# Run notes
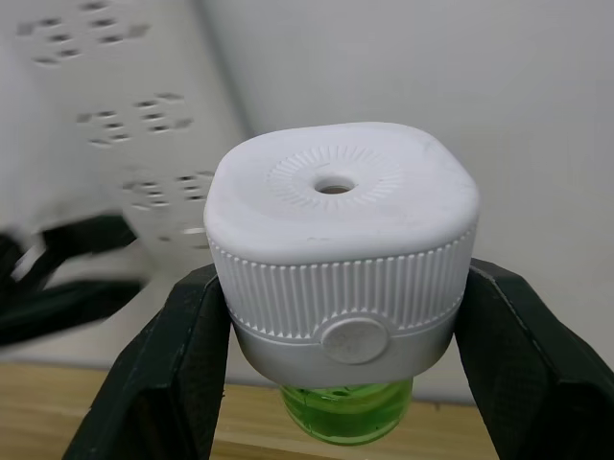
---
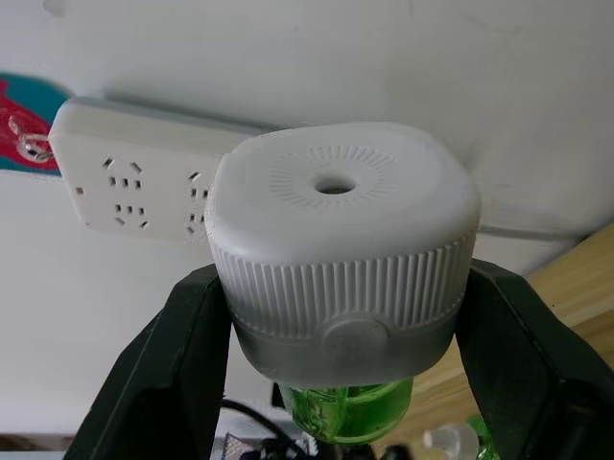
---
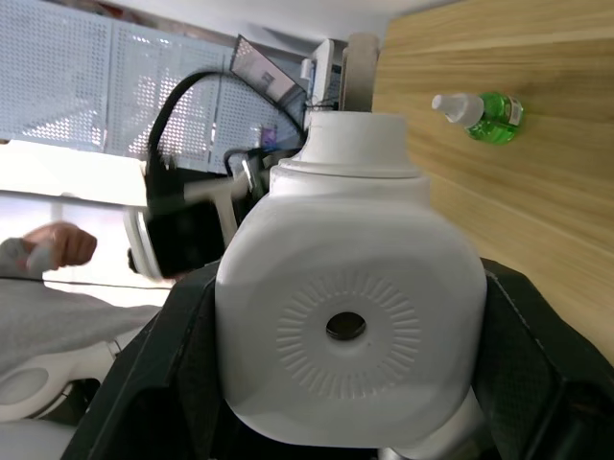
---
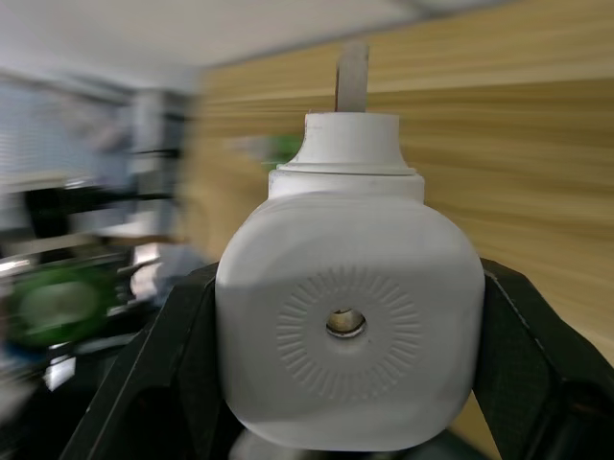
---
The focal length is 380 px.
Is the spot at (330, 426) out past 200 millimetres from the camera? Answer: No.
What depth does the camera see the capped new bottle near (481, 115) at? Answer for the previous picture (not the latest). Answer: ~324 millimetres.
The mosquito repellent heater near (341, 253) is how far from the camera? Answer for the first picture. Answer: ~65 millimetres.
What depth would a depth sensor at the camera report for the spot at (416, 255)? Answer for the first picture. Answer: ~66 millimetres.
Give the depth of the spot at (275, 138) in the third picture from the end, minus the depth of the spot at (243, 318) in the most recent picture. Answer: 30 millimetres.
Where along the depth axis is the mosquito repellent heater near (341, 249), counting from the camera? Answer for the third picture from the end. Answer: ~67 millimetres.
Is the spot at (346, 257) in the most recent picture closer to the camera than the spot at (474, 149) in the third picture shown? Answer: Yes.
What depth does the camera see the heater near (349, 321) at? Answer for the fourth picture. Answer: ~80 millimetres.
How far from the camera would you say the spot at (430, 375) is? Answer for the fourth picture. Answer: ~77 millimetres.
